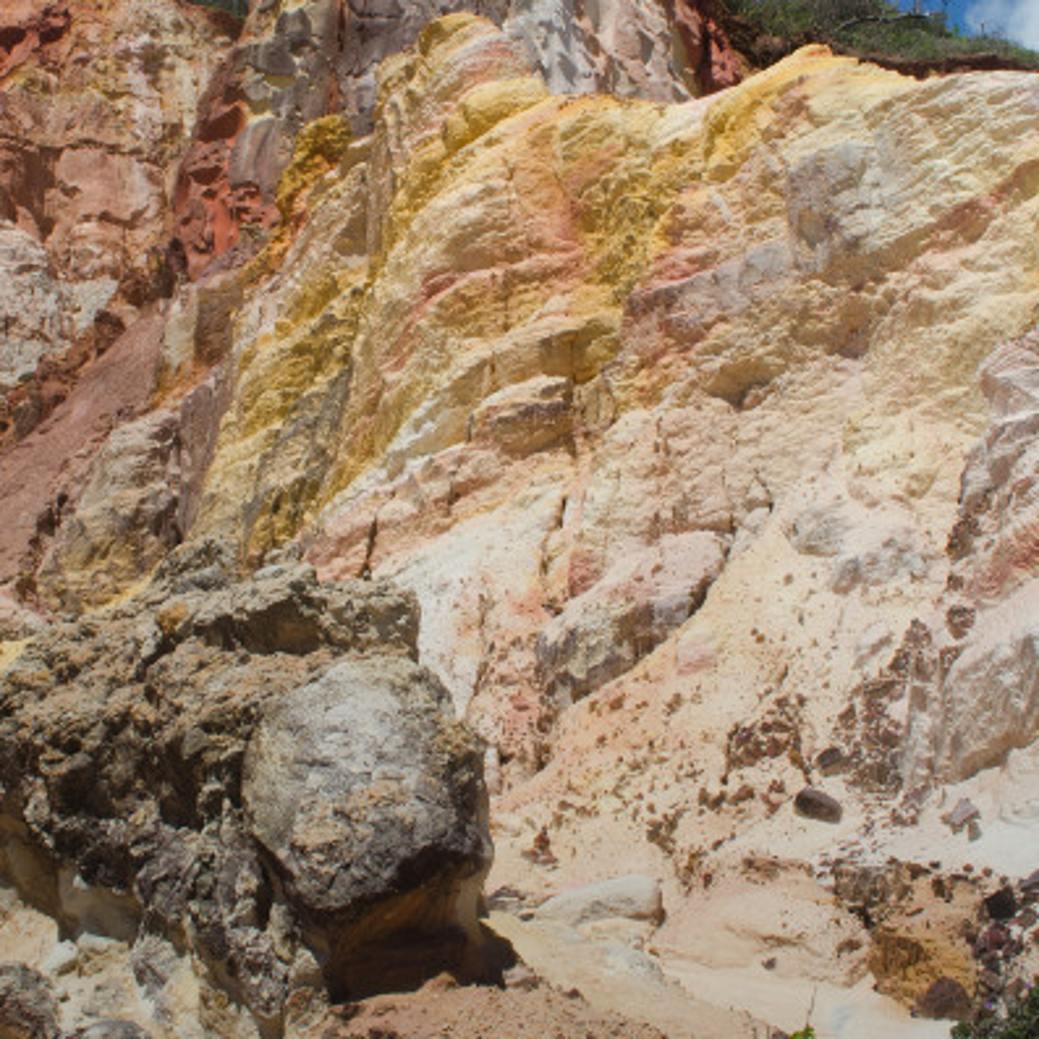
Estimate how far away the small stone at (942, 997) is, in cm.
802.3
